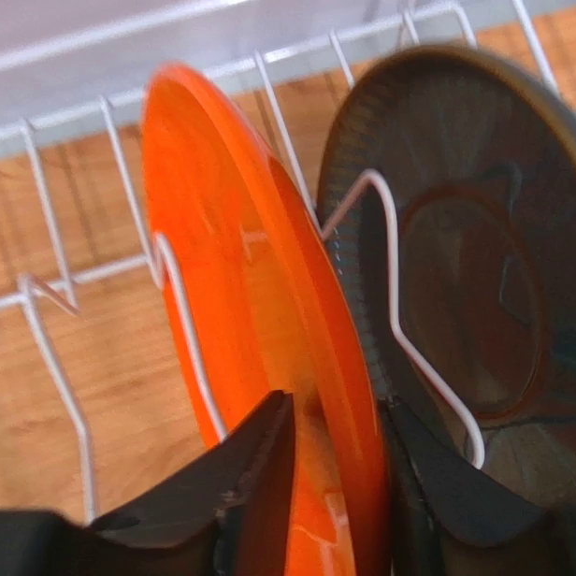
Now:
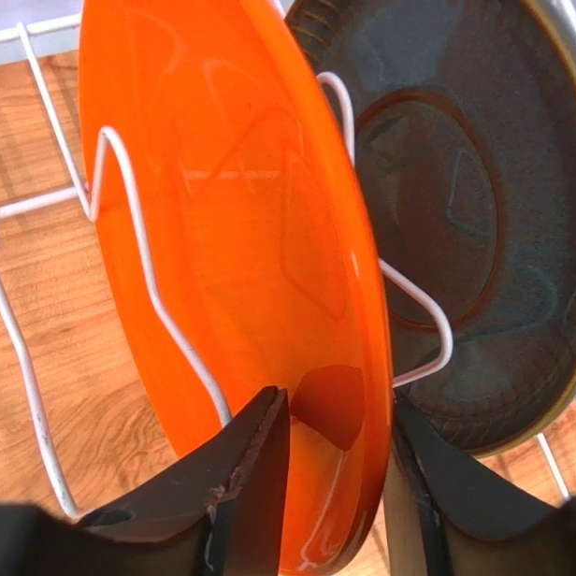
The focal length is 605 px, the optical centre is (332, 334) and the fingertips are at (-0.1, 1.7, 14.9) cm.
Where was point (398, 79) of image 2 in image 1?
[442, 173]
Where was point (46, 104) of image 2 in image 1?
[123, 176]
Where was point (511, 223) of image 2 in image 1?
[551, 310]
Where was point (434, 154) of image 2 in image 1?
[479, 247]
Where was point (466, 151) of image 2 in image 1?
[507, 244]
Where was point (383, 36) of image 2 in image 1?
[427, 134]
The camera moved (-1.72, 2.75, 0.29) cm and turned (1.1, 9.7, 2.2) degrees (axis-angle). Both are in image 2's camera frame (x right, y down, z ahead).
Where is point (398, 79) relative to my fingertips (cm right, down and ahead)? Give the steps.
Match in image 1: (442, 173)
Lens distortion: small
Corrected for the turn = (442, 173) rotated by (-1.1, -9.7, -2.2) degrees = (332, 186)
Disparity in y = 186 − 79 = 107 px
Pixels from centre = 186 − 334 = -148 px
Depth = (focal length × move down − pixels from centre × move ahead) ÷ disparity = (605 × 2.75 − (-148) × 0.29) ÷ 107 = (1663.75 − (-42.92)) ÷ 107 = 1706.67 ÷ 107 = 16.0 cm
Right of the camera = (x − centre x) × depth ÷ focal length = (398 − 332) × 16.0 ÷ 605 = 1.7 cm
Down from the camera = (y − centre y) × depth ÷ focal length = (79 − 334) × 16.0 ÷ 605 = -6.7 cm
From the fingertips = (right, down, depth) − fingertips = (1.7, -6.7, 16.0) − (-0.1, 1.7, 14.9) = (1.8, -8.4, 1.1) cm
Between the fingers? no
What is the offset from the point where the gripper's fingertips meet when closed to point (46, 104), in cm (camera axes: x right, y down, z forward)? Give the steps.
Match in image 1: (123, 176)
Lens distortion: small
Corrected for the turn = (123, 176) rotated by (-1.1, -9.7, -2.2) degrees = (-5, 187)
Disparity in y = 187 − 104 = 83 px
Pixels from centre = 187 − 334 = -147 px
Depth = (focal length × move down − pixels from centre × move ahead) ÷ disparity = (605 × 2.75 − (-147) × 0.29) ÷ 83 = (1663.75 − (-42.63)) ÷ 83 = 1706.38 ÷ 83 = 20.6 cm
Right of the camera ≈ -9.8 cm
Down from the camera ≈ -7.9 cm
From the fingertips = (right, down, depth) − fingertips = (-9.8, -7.9, 20.6) − (-0.1, 1.7, 14.9) = (-9.7, -9.6, 5.7) cm
Between the fingers? no
